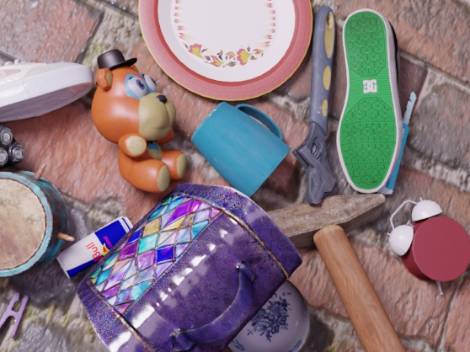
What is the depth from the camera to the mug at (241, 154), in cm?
96.1
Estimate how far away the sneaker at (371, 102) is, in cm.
101.2
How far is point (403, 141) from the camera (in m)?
1.030
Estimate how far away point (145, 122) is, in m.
0.870
